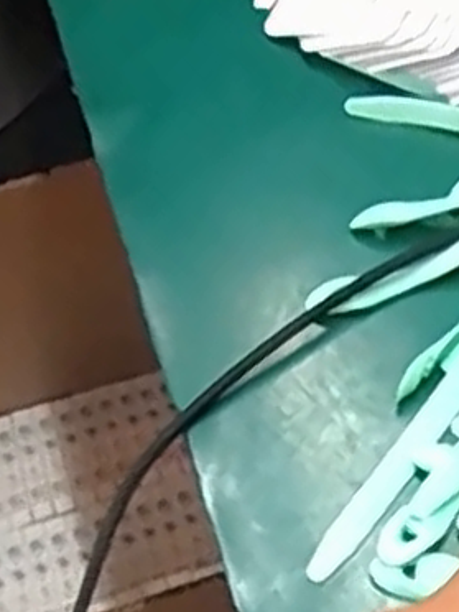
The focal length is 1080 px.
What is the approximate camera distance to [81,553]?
38.68 inches

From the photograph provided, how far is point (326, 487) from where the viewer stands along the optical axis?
0.397 meters

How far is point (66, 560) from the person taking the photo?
0.979m

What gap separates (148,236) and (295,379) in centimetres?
9.6

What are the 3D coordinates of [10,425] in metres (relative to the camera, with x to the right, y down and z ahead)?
(-0.210, 0.116, 1.063)

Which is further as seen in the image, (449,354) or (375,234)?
(375,234)

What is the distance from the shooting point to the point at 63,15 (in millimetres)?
551

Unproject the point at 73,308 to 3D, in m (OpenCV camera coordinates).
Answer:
(-0.134, 0.003, 0.952)

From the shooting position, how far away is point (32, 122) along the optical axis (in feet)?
2.746

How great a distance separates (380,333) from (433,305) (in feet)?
0.079

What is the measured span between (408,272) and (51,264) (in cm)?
50.3

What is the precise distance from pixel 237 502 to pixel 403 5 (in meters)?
0.248

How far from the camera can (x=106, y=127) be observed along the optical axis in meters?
0.499

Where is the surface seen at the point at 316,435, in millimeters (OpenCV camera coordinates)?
(34, 50, 410)

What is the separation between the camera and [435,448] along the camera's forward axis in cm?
39.2

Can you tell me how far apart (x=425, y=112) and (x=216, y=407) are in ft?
0.565

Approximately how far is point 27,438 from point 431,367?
70.9 centimetres

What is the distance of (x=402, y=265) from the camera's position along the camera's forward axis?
439 mm

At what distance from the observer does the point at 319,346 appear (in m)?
0.432
